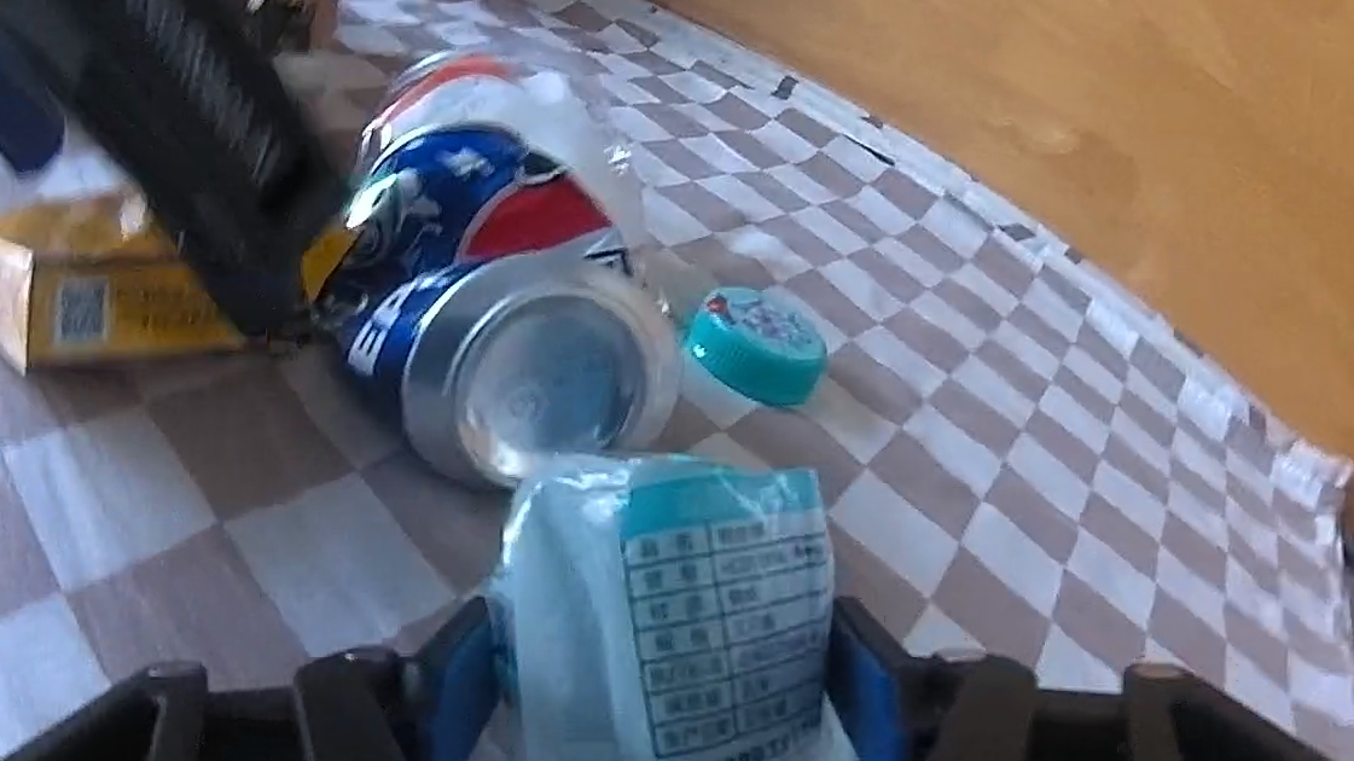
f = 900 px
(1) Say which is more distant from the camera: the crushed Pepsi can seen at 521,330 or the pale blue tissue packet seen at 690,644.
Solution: The crushed Pepsi can
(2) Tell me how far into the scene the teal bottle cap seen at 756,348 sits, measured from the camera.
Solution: 29.4cm
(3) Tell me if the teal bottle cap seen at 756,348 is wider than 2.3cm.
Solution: Yes
